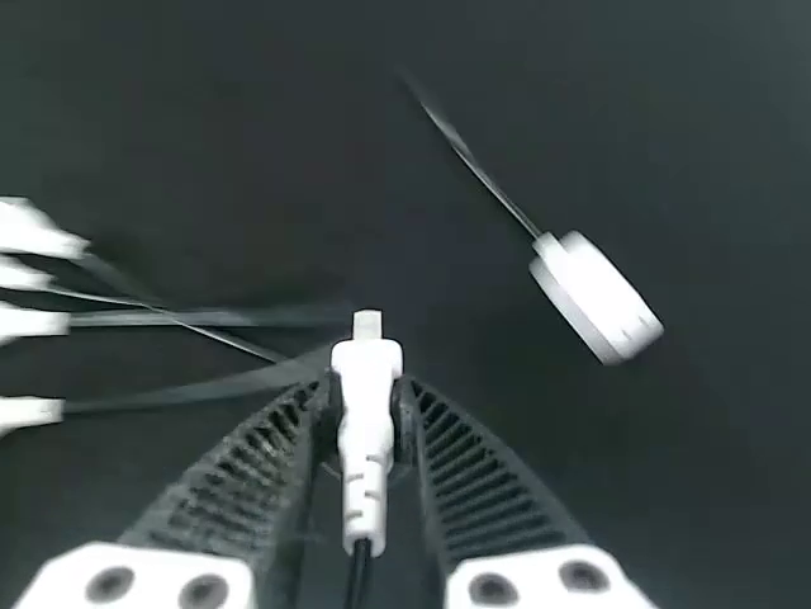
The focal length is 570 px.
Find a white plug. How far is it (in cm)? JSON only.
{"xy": [601, 305], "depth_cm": 27.7}
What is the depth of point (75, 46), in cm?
27.7
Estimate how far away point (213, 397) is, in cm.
24.3
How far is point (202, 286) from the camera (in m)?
0.255
